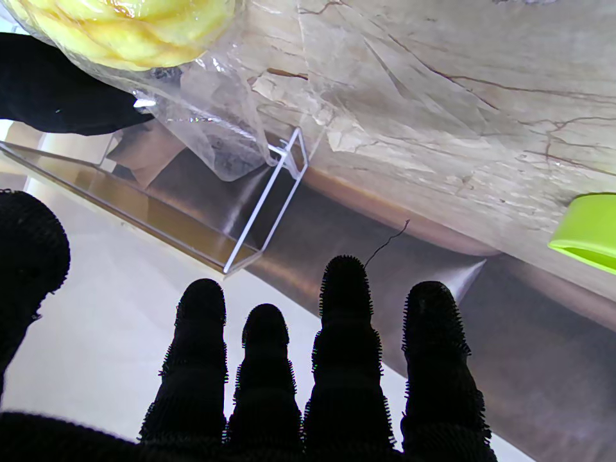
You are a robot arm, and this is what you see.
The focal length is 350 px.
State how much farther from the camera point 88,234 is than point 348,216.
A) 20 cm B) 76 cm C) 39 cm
A) 20 cm
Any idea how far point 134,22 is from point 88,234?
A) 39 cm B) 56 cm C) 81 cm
C) 81 cm
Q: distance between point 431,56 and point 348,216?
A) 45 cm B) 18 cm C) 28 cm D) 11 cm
A) 45 cm
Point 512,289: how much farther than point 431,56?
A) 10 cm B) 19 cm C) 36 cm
C) 36 cm
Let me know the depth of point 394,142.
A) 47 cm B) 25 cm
B) 25 cm
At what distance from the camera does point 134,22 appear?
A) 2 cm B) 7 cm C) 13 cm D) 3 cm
C) 13 cm
